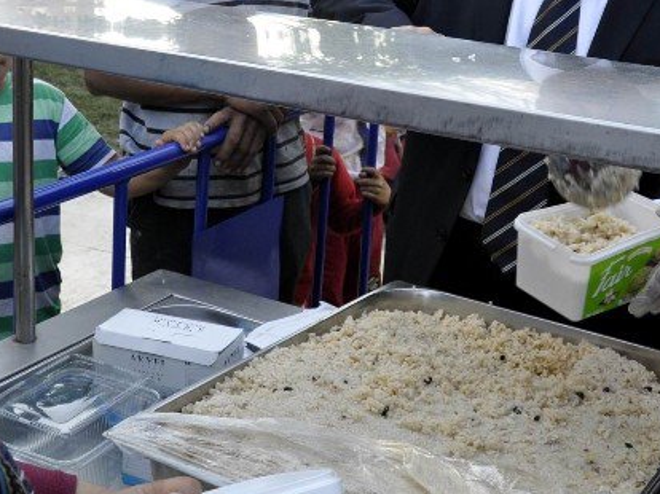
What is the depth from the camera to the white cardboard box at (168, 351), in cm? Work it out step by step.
Opposite edges: (94, 332), (242, 358)
True size across the view ≈ 25.7 cm
Size in the image = √((242 − 94)² + (358 − 332)²) = 150 px
Focal length ≈ 1170 px
Depth = focal length × true size / size in the image = 1170 × 25.7 / 150 = 200.5 cm
